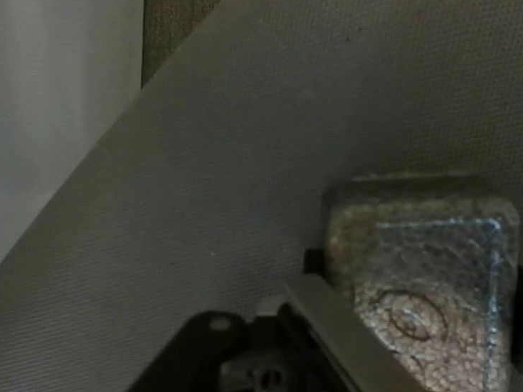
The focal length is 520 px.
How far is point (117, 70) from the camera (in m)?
0.79
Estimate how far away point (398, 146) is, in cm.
18.3
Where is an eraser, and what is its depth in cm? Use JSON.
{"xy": [425, 241], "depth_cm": 13.5}
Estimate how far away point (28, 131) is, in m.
0.57
